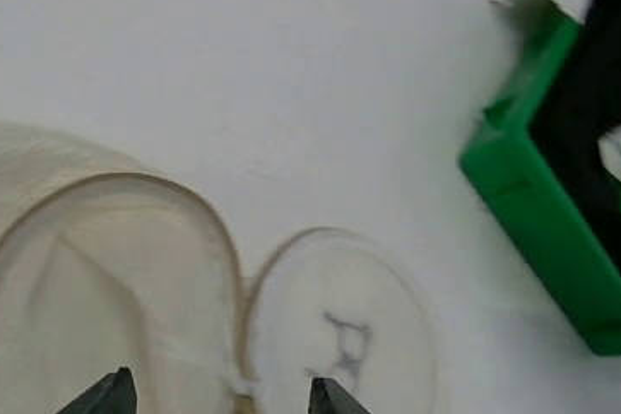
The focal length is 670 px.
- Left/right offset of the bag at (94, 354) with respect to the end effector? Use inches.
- left 2.6 inches
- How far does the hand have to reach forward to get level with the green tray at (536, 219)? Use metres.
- 0.284 metres
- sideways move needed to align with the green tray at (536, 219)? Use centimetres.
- right 21.5 centimetres
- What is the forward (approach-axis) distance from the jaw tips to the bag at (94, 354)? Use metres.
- 0.101 metres
